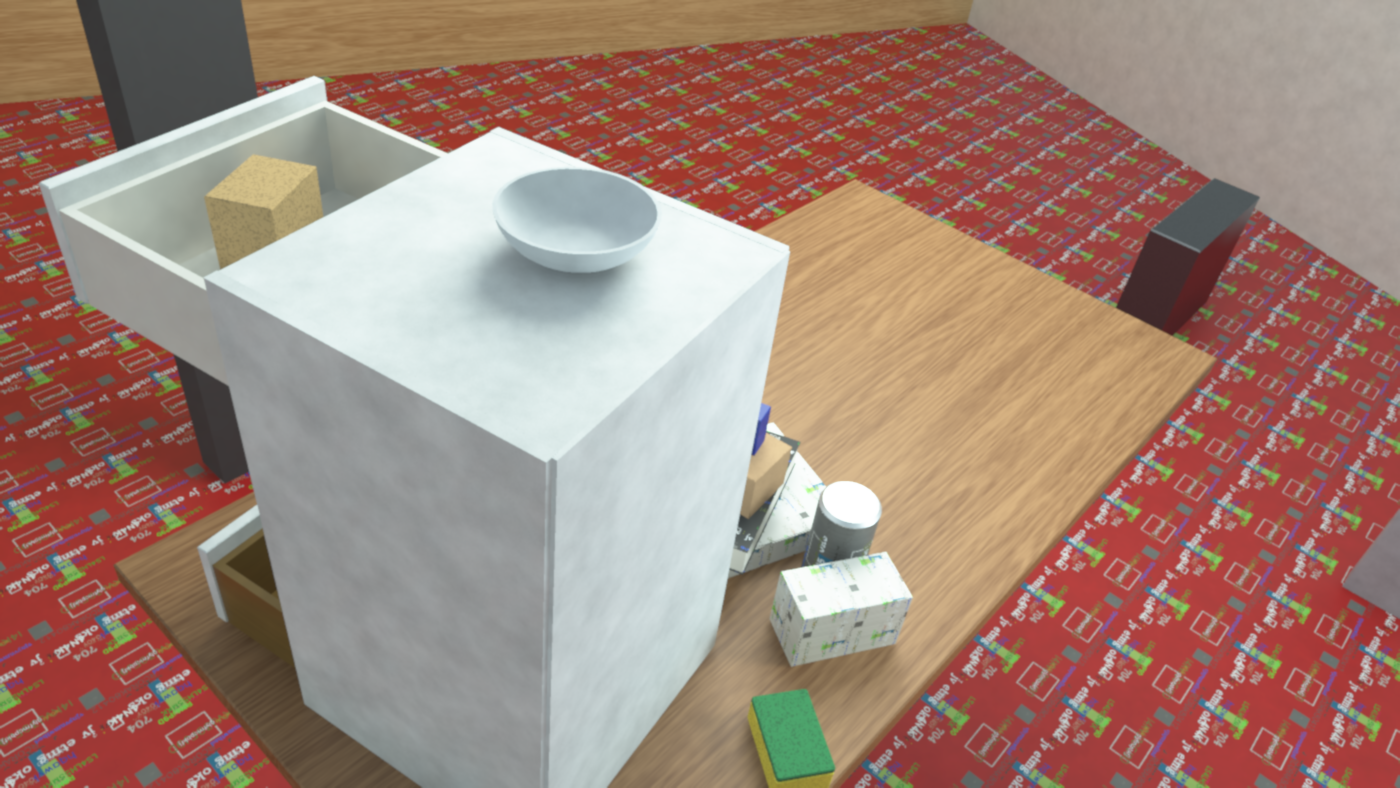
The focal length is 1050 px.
The additional distance from the camera to the surface at x=268, y=588, beyond the box seen at x=261, y=206, is 9.5 in.
The additional distance from the camera to the can seen at x=842, y=524, beyond the bowl seen at x=576, y=218, is 11.8 in.
The additional distance from the camera to the surface at x=1183, y=75, beyond the surface at x=875, y=636, is 119.7 in.
Measured from the camera, the closer of the surface at x=1317, y=679 and the surface at x=738, y=542 is the surface at x=738, y=542.
The distance from the camera to the surface at x=714, y=645 comes out to 42.4 in.
The 3D distance between the can seen at x=842, y=524 and the bowl seen at x=576, y=218 comes to 18.2 in.
As the crow flies, the box seen at x=261, y=206 to the surface at x=268, y=588 is 16.8 in.
The vector from the surface at x=738, y=542 to the surface at x=875, y=636 has a length of 6.7 in.
